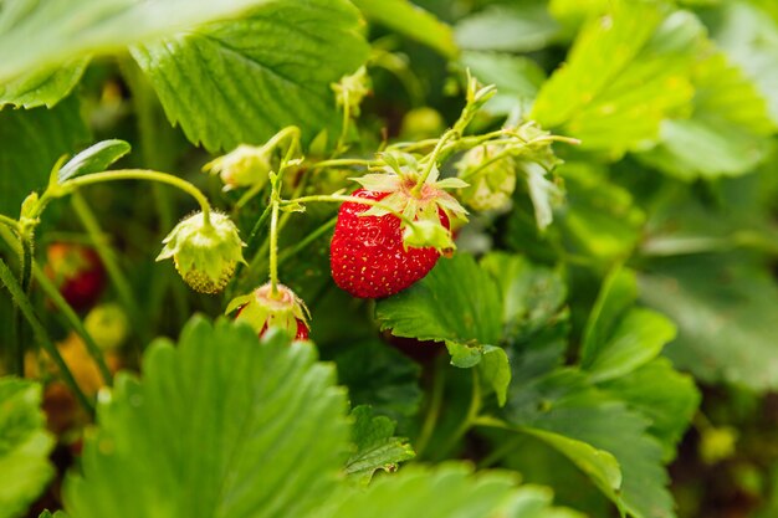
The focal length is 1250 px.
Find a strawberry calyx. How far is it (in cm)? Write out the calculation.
Pixel: (415, 201)
Endpoints: (383, 172), (454, 245)
Span in the image = √((454 − 383)² + (245 − 172)²) = 102 px
Real span ≈ 2.4 cm
Depth = focal length × real span ÷ span in the image = 1250 × 2.4 ÷ 102 = 29.4 cm
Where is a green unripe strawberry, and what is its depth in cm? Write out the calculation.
Pixel: (204, 251)
Endpoints: (187, 218), (224, 286)
Span in the image = √((224 − 187)² + (286 − 218)²) = 77 px
Real span ≈ 1.8 cm
Depth = focal length × real span ÷ span in the image = 1250 × 1.8 ÷ 77 = 29.2 cm
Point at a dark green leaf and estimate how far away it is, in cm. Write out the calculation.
Pixel: (446, 306)
Endpoints: (375, 314), (498, 298)
Span in the image = √((498 − 375)² + (314 − 298)²) = 124 px
Real span ≈ 3.2 cm
Depth = focal length × real span ÷ span in the image = 1250 × 3.2 ÷ 124 = 32.3 cm
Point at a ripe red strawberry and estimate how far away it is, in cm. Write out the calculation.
Pixel: (390, 237)
Endpoints: (342, 288), (436, 170)
Span in the image = √((436 − 342)² + (288 − 170)²) = 151 px
Real span ≈ 3.6 cm
Depth = focal length × real span ÷ span in the image = 1250 × 3.6 ÷ 151 = 29.8 cm
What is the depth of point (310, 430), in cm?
25.1
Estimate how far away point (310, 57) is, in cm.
32.9
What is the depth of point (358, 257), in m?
0.301
